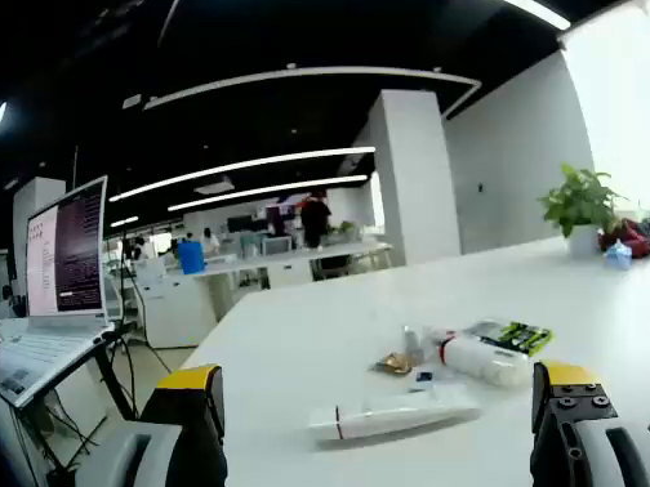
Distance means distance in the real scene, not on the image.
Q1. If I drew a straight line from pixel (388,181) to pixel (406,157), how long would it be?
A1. 0.35 meters

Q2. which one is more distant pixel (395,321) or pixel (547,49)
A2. pixel (547,49)

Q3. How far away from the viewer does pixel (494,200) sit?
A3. 2.79 meters

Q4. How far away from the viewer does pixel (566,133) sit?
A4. 1.59 meters

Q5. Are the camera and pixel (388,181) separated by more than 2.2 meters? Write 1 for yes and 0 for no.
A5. 1

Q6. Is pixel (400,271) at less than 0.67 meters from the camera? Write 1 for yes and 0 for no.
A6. 0

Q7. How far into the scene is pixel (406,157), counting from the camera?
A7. 2.78 meters

